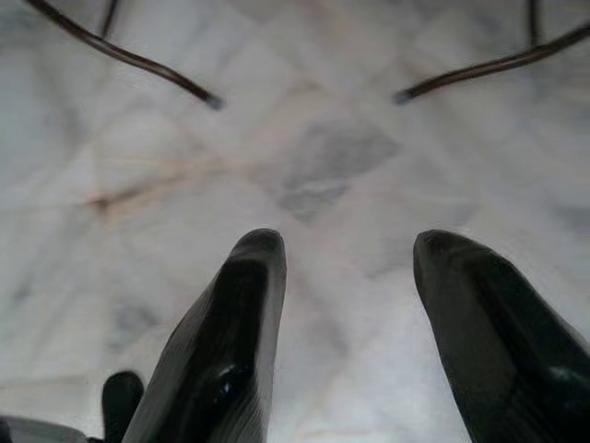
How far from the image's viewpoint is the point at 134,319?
68.5cm

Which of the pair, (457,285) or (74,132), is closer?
(457,285)

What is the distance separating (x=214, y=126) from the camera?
81.3 cm

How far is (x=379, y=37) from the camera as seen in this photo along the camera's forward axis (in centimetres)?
84.6

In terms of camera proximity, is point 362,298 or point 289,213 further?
point 289,213

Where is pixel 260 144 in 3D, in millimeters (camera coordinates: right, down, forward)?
(-72, -157, 800)

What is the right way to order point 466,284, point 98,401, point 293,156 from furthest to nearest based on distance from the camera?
point 293,156 > point 98,401 > point 466,284

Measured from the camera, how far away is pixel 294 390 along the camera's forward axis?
0.62m

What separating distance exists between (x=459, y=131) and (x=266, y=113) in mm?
426

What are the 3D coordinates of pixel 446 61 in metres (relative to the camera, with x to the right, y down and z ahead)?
(0.344, -0.351, 0.831)

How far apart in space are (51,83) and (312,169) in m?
0.64

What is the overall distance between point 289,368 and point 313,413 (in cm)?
7.9

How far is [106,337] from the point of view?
26.66 inches

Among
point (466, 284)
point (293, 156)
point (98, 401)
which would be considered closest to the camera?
point (466, 284)

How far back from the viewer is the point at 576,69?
2.740 ft

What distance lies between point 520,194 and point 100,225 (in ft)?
2.96

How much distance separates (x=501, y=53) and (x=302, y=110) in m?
0.48

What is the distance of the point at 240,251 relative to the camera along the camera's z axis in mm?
82

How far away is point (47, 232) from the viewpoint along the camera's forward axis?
784mm

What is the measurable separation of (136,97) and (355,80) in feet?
1.62

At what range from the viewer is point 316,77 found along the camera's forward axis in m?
0.83

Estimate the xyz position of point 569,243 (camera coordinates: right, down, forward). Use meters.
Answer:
(0.590, 0.056, 0.788)

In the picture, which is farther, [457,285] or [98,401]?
[98,401]
